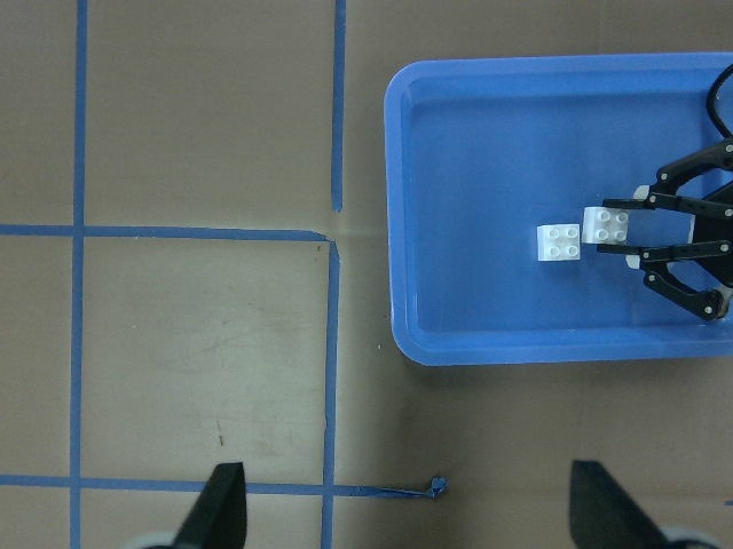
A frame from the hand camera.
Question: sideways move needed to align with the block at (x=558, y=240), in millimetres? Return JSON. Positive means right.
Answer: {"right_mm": 153}

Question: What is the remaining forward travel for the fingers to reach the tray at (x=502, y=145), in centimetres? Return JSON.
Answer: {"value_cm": 34.7}

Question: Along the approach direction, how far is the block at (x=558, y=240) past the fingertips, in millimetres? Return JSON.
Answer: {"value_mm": 321}

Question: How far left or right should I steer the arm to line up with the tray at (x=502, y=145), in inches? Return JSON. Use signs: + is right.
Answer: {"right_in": 4.2}

